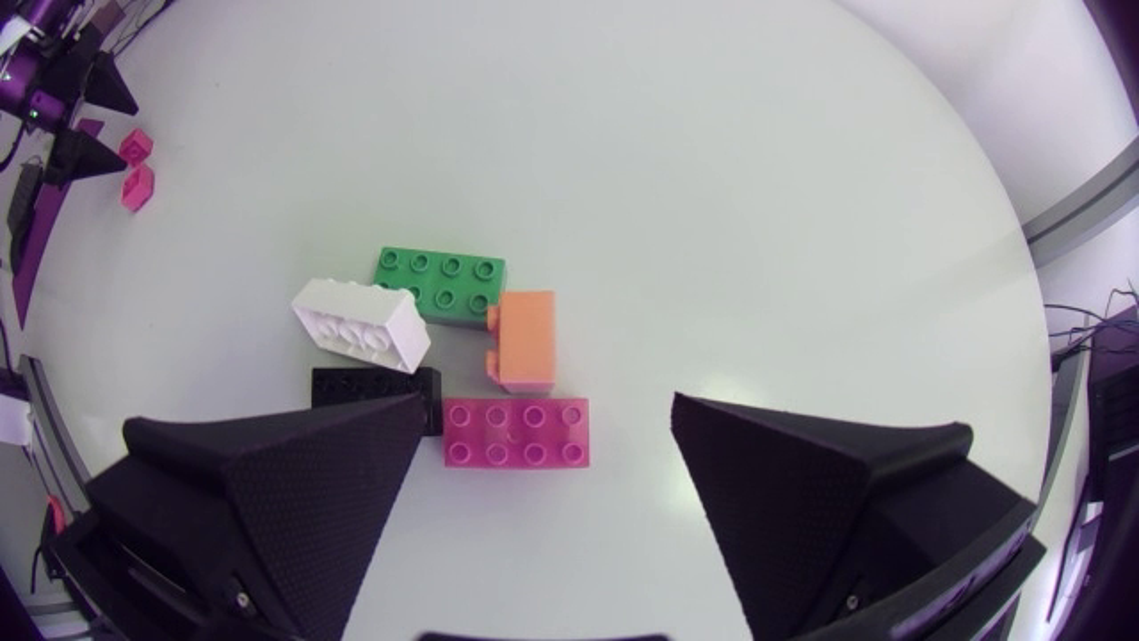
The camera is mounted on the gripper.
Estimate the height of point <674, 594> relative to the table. About 0.0 cm
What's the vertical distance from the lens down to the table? About 19.5 cm
